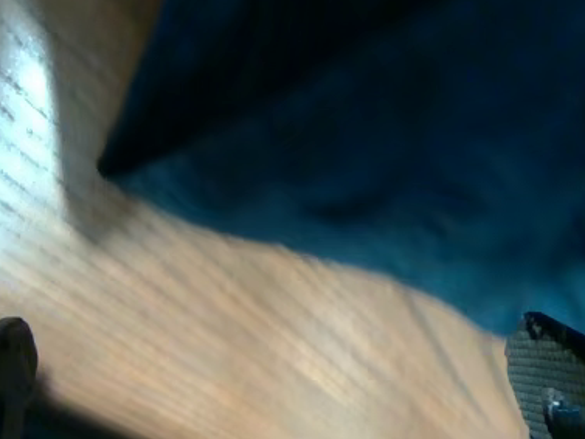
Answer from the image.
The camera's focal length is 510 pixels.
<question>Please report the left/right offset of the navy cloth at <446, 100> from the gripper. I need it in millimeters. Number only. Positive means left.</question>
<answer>-30</answer>
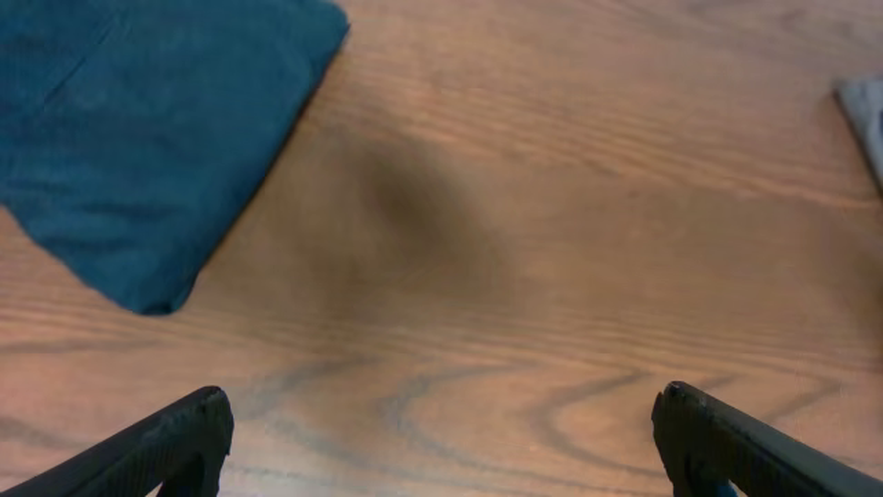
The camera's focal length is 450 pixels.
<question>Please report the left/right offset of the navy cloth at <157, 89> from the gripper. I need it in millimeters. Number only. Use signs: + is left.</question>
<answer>216</answer>
